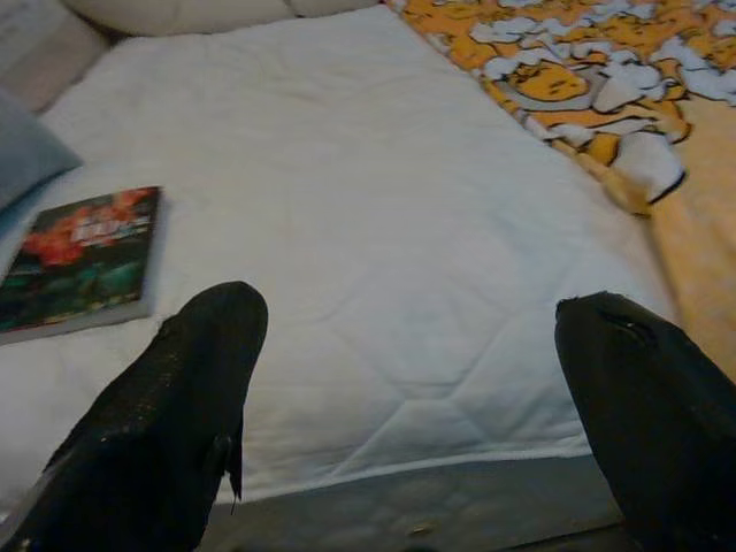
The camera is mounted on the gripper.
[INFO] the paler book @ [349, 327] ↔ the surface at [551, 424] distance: Paler book not visible.
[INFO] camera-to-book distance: 441mm.
